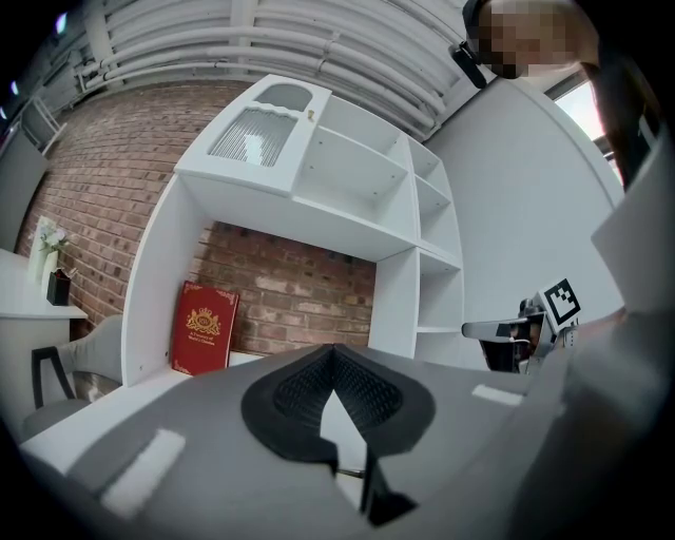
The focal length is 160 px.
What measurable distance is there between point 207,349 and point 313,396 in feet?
1.55

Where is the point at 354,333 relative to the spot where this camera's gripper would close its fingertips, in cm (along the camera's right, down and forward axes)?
(8.3, 24.2, 56.5)

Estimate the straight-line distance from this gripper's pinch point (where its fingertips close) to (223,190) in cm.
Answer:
43.0

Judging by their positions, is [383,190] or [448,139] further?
[448,139]

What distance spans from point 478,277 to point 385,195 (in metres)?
0.73

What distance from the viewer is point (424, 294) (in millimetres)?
704

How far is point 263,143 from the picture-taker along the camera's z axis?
1.108ft

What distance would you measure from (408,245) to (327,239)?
0.27 meters

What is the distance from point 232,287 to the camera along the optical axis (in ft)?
1.74

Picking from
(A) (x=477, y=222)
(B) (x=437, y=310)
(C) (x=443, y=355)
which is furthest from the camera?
(A) (x=477, y=222)

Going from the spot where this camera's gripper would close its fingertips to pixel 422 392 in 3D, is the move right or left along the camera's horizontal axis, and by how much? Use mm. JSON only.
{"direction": "right", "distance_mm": 27}

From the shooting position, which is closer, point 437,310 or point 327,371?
point 327,371

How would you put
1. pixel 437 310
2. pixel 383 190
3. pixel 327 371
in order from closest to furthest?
pixel 327 371
pixel 437 310
pixel 383 190

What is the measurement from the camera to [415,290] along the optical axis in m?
0.44

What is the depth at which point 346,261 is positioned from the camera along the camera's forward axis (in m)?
0.72

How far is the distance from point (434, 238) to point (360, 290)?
0.46 m

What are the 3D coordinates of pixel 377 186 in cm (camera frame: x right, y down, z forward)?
(19.3, -37.2, 66.4)

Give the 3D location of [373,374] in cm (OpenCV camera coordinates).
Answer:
(2.0, 5.4, 7.0)

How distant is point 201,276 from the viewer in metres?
0.49

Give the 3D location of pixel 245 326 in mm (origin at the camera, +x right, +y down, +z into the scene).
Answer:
(-329, 217, 523)

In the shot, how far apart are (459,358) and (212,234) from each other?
106.7 centimetres

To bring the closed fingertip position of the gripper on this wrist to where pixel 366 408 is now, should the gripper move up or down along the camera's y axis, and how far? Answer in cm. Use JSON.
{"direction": "down", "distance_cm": 2.5}

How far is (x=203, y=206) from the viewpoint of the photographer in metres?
0.40

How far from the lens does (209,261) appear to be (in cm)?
51.3

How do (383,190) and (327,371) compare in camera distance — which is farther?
(383,190)

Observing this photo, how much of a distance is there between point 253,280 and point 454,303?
799mm

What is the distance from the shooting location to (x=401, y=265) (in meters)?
0.53
